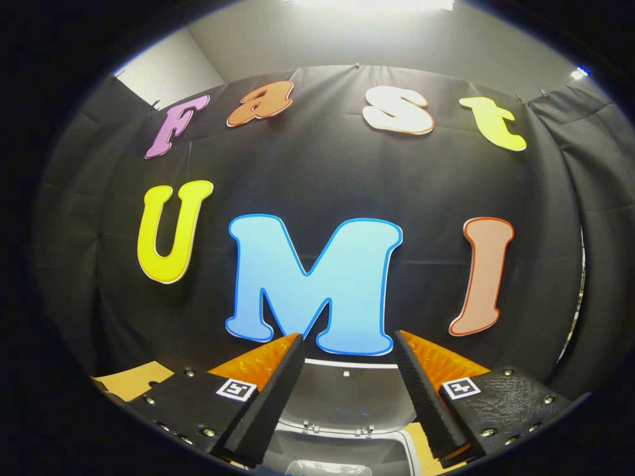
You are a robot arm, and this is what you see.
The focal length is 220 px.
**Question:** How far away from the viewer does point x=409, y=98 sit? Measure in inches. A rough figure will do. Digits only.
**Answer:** 17

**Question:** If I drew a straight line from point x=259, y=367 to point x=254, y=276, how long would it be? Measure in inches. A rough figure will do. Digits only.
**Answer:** 12

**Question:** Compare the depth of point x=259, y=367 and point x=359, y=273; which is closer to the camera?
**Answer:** point x=259, y=367

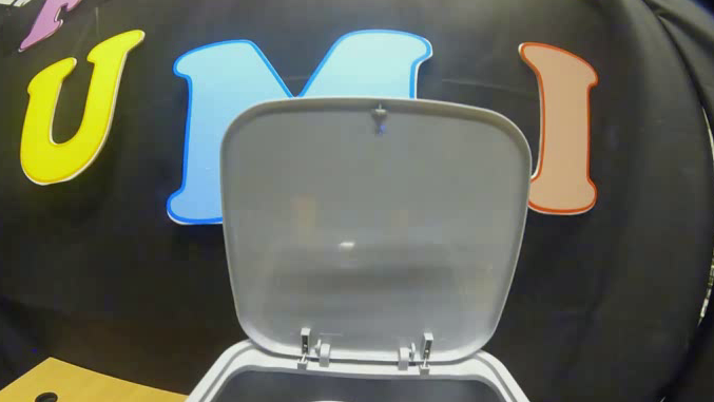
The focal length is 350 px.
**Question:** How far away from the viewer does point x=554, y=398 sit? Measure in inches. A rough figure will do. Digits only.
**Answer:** 17

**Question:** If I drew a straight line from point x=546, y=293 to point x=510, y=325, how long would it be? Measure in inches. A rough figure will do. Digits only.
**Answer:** 3

